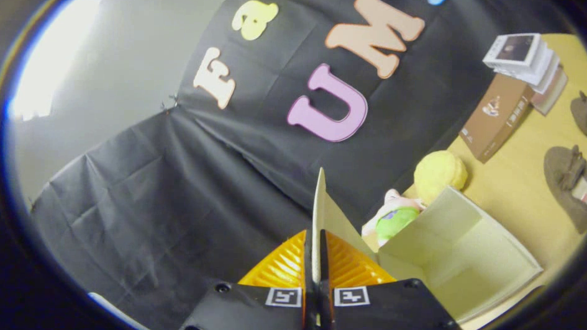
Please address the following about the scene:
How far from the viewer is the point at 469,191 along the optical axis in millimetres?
371

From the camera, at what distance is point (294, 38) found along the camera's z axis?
721mm

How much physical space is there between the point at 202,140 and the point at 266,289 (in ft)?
3.656

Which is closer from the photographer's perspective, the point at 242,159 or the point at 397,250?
the point at 397,250

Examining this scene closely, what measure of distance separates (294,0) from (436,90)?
30.33 inches

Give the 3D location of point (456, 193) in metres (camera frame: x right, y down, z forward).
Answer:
(0.271, 0.062, 0.261)

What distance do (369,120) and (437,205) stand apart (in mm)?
581

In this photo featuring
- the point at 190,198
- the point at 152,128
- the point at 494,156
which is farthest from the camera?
the point at 152,128

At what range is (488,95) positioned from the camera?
14.54 inches

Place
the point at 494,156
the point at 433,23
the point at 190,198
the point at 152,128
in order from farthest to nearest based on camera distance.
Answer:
the point at 152,128 > the point at 190,198 > the point at 433,23 > the point at 494,156

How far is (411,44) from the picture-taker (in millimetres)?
552

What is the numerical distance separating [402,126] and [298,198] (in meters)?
0.645

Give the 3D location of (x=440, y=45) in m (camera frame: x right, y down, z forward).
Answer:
(0.555, -0.530, 0.496)

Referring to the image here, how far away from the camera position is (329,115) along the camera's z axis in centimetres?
84.0

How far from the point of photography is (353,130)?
83.1 centimetres

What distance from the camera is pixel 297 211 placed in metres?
0.981

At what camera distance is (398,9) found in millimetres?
484

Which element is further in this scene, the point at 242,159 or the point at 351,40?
the point at 242,159

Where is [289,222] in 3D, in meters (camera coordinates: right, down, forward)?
(-0.026, 0.315, 0.932)

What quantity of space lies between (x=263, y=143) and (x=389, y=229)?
0.763 meters

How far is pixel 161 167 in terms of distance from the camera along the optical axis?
0.871 metres

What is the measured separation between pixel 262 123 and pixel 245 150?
0.626ft

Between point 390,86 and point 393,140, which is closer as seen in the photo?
point 390,86
